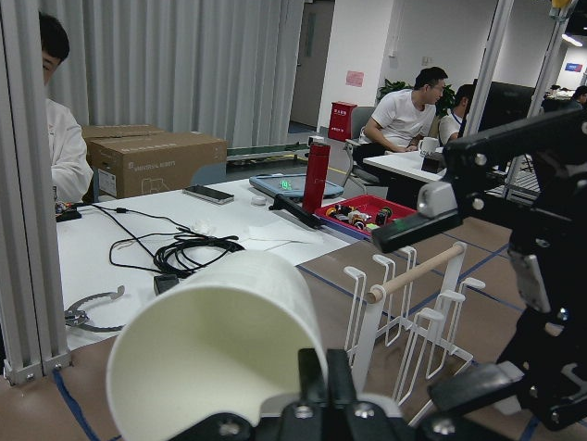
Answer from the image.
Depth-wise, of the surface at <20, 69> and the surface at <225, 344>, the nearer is the surface at <225, 344>.
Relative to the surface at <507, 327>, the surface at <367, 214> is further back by 579mm.
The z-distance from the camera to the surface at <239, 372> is 207mm.
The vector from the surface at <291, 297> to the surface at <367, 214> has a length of 1195mm.
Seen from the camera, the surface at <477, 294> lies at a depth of 852mm.
